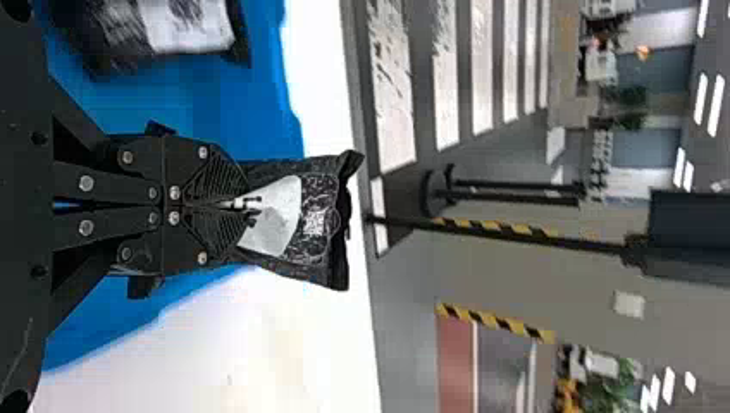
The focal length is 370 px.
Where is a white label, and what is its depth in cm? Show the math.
Pixel: (186, 23)
Edge pixels: (145, 26), (229, 26)
Size in pixels = 229 - 145 = 84 px
Real size ~ 6.2 cm
Depth = focal length * real size / size in pixels = 370 * 6.2 / 84 = 27.3 cm
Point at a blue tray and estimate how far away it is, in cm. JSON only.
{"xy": [221, 100], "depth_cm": 34.9}
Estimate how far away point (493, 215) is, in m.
2.51
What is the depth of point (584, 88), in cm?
784.5
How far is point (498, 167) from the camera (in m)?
3.84
